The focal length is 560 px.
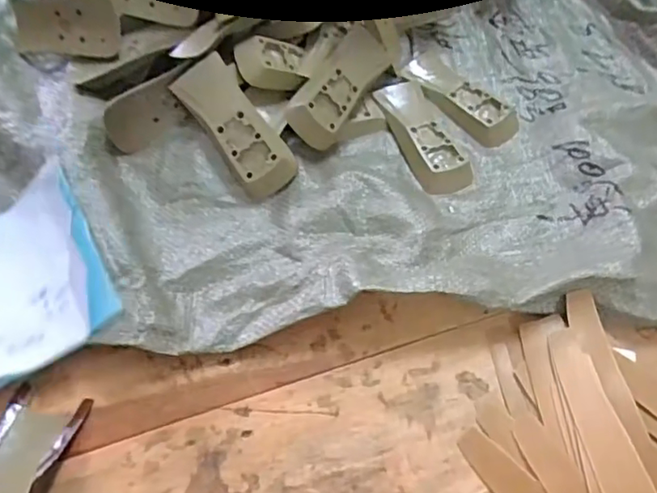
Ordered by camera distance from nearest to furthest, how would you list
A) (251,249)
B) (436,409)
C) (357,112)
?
1. (436,409)
2. (251,249)
3. (357,112)

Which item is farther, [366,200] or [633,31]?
[633,31]

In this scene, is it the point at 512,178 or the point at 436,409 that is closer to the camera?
the point at 436,409

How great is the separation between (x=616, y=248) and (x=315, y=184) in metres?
0.217

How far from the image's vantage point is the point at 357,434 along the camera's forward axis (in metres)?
0.341

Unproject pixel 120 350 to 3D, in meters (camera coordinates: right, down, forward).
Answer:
(-0.133, 0.067, 0.373)

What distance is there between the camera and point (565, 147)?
43.7 centimetres

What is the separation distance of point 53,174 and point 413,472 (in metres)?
0.310

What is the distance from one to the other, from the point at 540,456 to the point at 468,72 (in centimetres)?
32.8

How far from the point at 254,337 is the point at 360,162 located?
0.163m

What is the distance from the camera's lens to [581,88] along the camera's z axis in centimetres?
47.6

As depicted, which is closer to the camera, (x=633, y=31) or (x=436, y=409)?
(x=436, y=409)

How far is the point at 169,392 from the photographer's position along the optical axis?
358mm

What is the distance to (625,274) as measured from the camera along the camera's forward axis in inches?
13.85

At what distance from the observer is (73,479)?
1.088ft

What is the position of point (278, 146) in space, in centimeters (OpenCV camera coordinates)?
(-3.7, -7.4, 42.3)

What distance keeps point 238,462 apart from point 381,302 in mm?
135

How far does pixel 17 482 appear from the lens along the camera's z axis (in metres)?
0.325

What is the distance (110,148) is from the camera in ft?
1.449

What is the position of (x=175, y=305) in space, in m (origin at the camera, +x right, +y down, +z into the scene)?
(-0.100, 0.039, 0.376)

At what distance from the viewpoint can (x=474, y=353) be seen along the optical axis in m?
0.364

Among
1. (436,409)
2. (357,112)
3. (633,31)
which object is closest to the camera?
(436,409)

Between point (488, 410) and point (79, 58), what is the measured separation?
422mm
